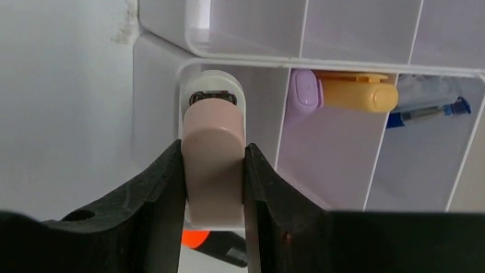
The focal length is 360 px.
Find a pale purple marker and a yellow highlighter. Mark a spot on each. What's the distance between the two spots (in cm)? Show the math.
Pale purple marker: at (304, 96), depth ≈ 17.2 cm
Yellow highlighter: at (361, 91), depth ≈ 16.9 cm
Gap in the image plane ≈ 2.7 cm
Depth gap = 17.2 - 16.9 = 0.3 cm
Straight-line distance = sqrt(gap in the image plane^2 + depth gap^2) = sqrt(2.7^2 + 0.3^2) = 2.7 cm
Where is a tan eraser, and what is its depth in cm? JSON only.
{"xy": [214, 142], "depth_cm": 12.1}
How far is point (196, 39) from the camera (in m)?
0.189
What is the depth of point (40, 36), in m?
0.193
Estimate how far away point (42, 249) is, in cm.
4.1
